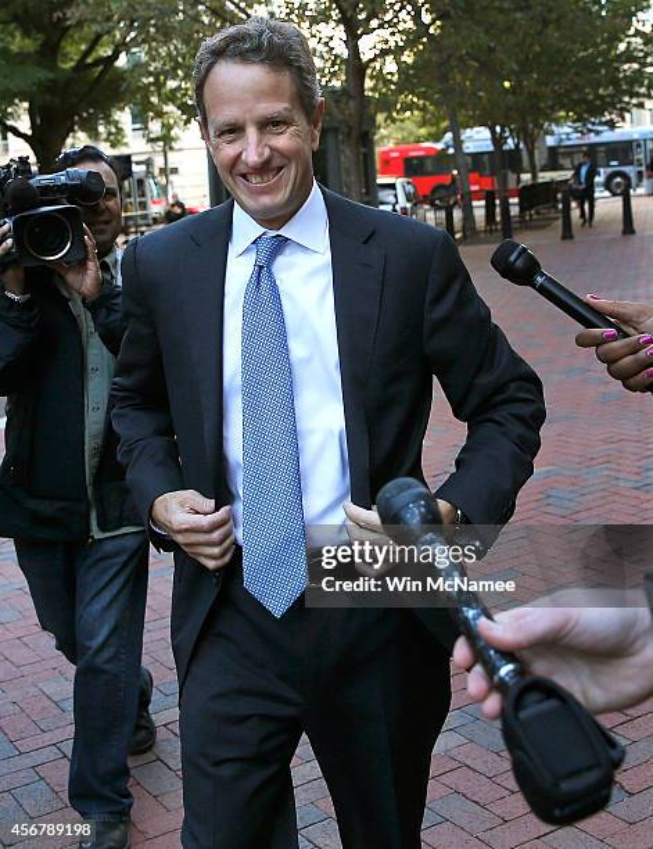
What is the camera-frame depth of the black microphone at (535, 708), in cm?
112.8
